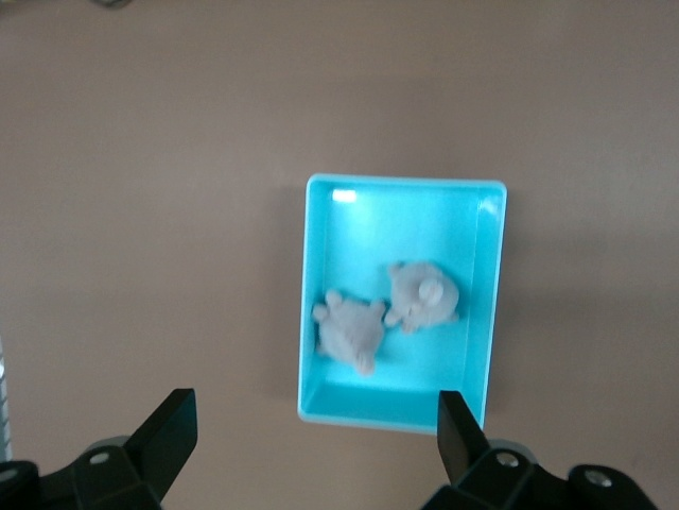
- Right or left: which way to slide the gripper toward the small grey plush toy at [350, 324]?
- Right!
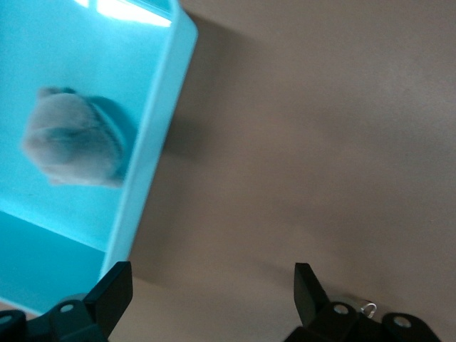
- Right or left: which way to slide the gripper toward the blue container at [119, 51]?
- Left!
